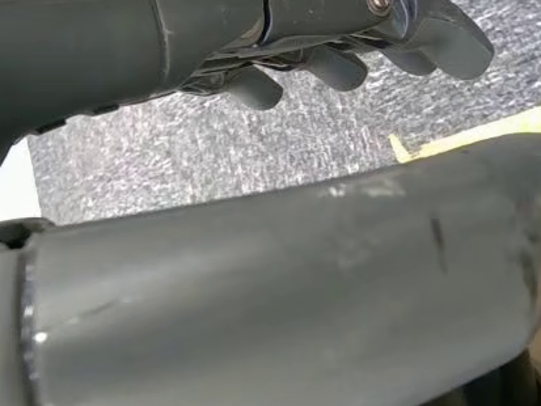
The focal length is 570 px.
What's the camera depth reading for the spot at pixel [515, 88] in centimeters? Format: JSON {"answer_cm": 50.9}
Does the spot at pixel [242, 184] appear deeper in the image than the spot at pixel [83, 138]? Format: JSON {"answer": false}
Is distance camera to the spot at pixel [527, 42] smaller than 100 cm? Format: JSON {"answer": true}
